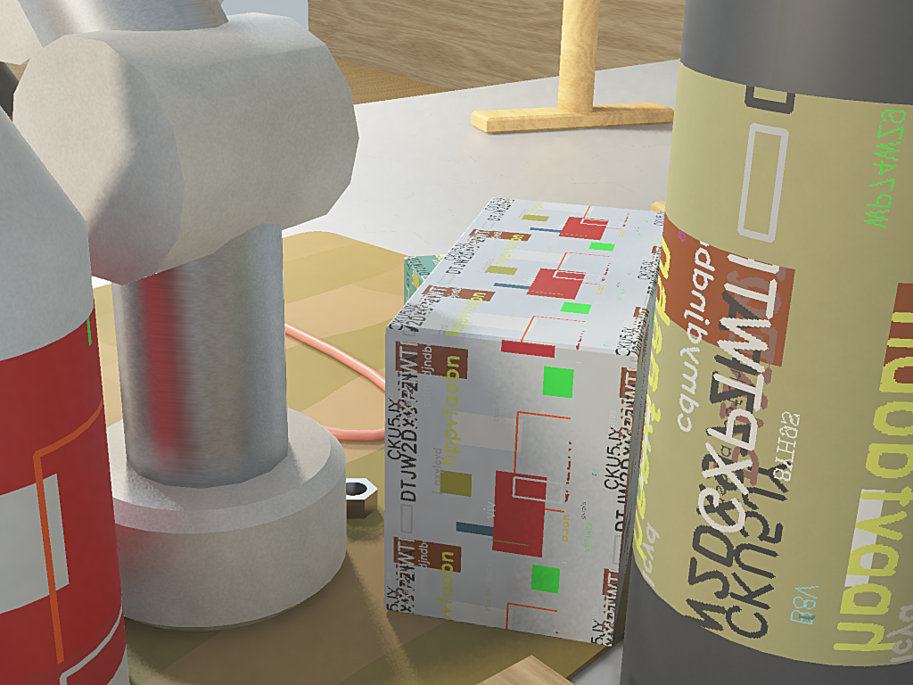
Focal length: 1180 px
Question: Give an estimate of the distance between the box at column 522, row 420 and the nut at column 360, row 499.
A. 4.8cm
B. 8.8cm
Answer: B

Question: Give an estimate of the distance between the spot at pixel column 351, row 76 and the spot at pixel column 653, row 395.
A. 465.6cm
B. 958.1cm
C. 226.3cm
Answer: A

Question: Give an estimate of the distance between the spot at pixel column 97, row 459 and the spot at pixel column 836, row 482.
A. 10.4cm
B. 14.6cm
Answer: B

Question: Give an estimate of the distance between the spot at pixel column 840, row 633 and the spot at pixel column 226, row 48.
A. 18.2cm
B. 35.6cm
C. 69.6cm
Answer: A

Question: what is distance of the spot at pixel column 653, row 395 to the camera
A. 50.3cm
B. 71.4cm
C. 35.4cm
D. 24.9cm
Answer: D

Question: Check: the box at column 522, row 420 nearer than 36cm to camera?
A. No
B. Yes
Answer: B

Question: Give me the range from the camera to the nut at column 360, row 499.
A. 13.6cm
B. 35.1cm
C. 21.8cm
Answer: B

